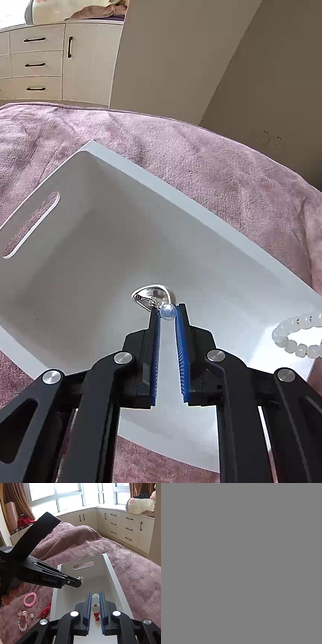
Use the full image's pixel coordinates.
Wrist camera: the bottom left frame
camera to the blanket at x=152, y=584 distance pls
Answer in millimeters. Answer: around 281 mm
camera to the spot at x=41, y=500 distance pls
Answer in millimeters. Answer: around 1813 mm
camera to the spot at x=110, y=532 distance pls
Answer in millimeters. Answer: around 1795 mm
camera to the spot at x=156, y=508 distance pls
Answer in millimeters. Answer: around 547 mm
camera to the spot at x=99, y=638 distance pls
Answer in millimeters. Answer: around 213 mm
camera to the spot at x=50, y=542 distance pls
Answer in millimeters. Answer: around 645 mm
